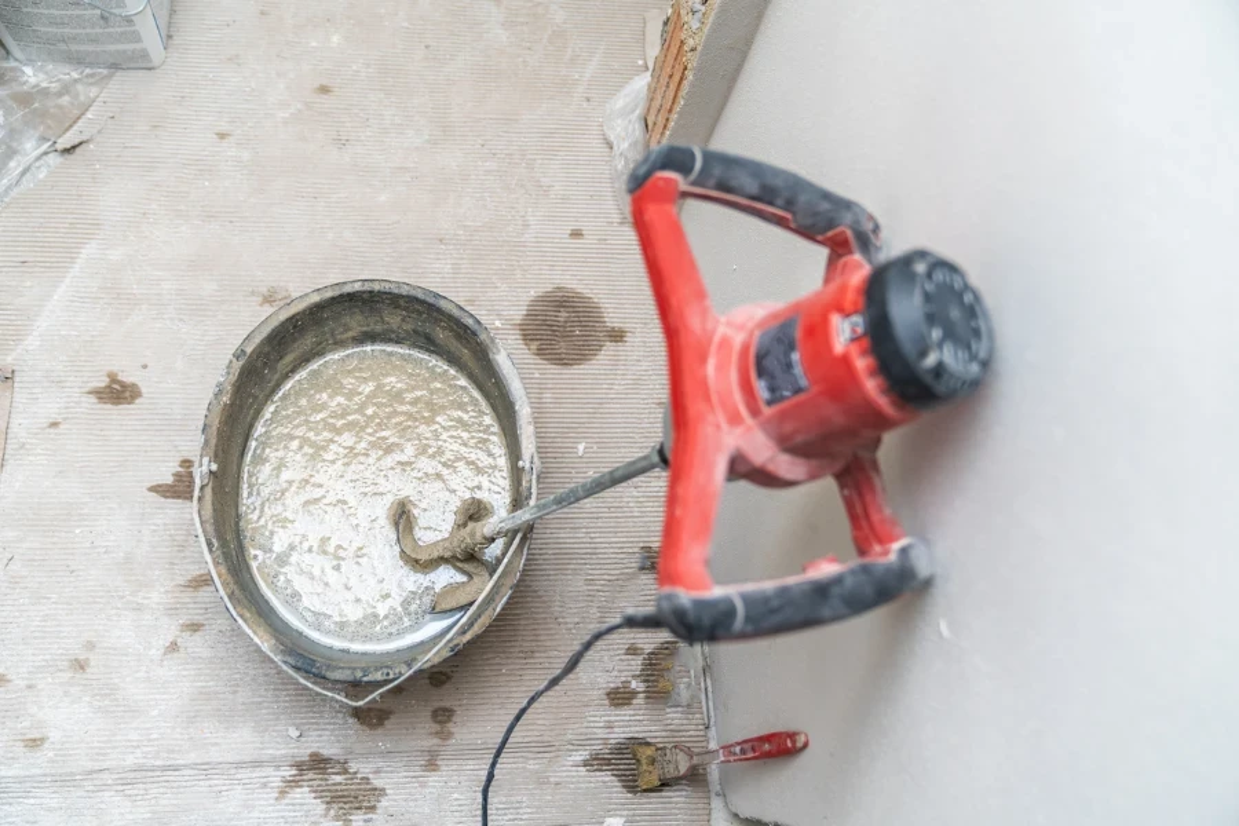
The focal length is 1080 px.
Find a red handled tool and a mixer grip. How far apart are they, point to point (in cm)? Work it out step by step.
Red handled tool: pixel (793, 390), depth ≈ 77.3 cm
Mixer grip: pixel (796, 598), depth ≈ 75.6 cm
Gap across the image ≈ 14.6 cm
Depth gap = 77.3 − 75.6 = 1.7 cm
Straight-line distance = √(gap across the image² + depth gap²) = √(14.6² + 1.7²) = 14.7 cm
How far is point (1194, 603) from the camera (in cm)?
63.7
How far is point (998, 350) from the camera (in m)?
0.768
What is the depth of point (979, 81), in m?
0.812
